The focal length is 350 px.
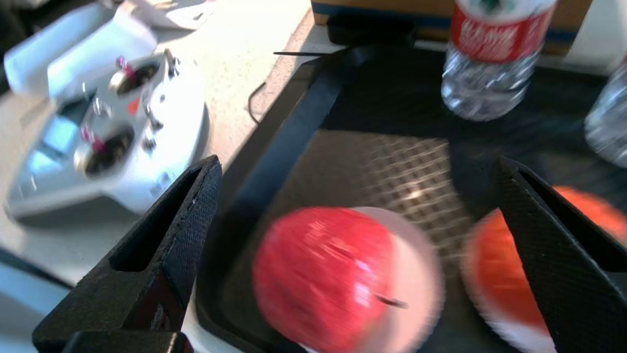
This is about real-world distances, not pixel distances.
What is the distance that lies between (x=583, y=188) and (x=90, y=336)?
11.35 inches

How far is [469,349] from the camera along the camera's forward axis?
197 mm

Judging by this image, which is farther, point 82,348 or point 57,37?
point 57,37

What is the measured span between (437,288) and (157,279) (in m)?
0.188

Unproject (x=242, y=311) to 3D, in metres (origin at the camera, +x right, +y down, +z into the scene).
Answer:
(-0.048, 0.091, 0.239)

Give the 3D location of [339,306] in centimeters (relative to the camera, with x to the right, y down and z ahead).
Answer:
(1.2, 6.0, 16.4)

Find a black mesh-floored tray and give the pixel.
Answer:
[305,116]

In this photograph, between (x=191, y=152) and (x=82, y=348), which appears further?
(x=191, y=152)

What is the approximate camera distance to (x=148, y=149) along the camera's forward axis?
10.64 inches

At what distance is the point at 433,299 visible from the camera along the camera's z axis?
216 mm

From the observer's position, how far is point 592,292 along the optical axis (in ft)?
0.233

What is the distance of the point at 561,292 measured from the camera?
81 mm

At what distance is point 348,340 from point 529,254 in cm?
10.0

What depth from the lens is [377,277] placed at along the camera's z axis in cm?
17.1

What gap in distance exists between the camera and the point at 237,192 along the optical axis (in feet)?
0.866

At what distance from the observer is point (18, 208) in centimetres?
28.5

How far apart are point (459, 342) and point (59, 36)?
20.22 inches
